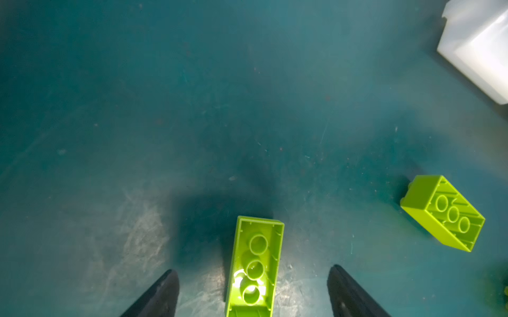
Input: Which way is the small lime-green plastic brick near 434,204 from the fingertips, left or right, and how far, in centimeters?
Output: Just about 14.9 centimeters to the right.
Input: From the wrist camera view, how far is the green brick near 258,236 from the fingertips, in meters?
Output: I estimate 0.028 meters.
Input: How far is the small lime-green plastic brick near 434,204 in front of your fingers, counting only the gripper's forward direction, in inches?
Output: 2.1 inches along the approach axis.
